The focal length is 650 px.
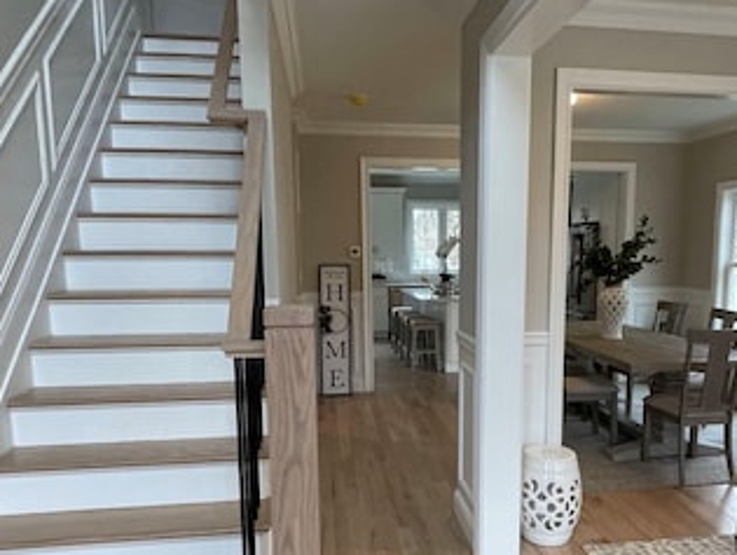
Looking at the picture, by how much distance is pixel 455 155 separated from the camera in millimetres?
6439

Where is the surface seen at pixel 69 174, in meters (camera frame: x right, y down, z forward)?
(-1.38, -0.45, 3.26)

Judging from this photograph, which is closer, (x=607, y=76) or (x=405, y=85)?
(x=607, y=76)

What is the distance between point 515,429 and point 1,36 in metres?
2.62

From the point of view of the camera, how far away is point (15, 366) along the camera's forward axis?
8.44 ft

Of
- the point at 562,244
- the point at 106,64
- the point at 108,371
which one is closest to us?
the point at 108,371

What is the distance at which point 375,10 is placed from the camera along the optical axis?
345cm

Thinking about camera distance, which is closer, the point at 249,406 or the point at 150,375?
the point at 249,406

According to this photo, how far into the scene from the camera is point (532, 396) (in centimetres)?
327

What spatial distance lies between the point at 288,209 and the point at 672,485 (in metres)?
2.85

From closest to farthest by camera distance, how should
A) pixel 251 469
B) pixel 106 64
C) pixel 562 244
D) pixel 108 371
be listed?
1. pixel 251 469
2. pixel 108 371
3. pixel 562 244
4. pixel 106 64

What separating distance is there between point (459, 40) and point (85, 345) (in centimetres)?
248

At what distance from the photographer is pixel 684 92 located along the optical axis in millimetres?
3256

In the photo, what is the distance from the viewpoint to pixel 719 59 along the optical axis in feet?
10.6

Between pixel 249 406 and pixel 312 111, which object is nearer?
pixel 249 406

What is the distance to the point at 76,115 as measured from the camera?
3416 millimetres

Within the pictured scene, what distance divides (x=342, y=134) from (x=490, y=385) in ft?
13.1

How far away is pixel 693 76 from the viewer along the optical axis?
3228 mm

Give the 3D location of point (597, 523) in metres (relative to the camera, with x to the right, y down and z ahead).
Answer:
(1.23, 1.31, 3.20)

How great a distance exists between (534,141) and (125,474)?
236 centimetres

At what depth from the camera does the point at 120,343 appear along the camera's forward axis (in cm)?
278

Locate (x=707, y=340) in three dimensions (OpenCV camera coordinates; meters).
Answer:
(2.00, 0.38, 3.59)

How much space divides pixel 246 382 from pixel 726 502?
114 inches
